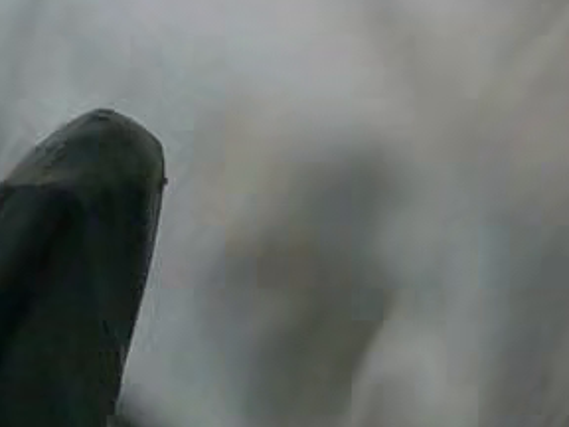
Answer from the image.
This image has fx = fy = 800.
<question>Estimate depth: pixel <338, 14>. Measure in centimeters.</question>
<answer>14.3 cm.</answer>
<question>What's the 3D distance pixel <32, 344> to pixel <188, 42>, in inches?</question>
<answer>It comes to 3.8 in.</answer>
